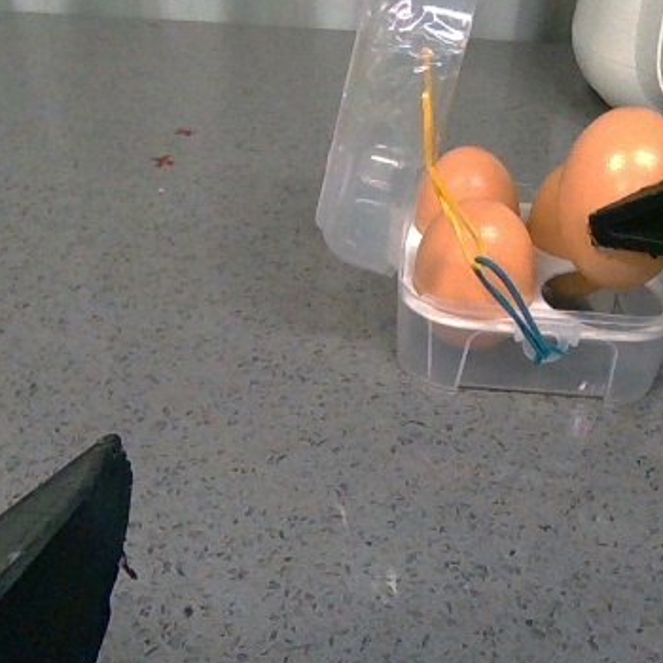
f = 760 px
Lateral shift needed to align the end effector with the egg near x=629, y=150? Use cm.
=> 7.1 right
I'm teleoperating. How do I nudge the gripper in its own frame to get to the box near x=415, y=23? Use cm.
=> 0.3 right; 3.4 up; 13.2 forward
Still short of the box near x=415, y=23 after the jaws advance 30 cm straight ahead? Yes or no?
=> no
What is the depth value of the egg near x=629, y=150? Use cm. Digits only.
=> 23.1
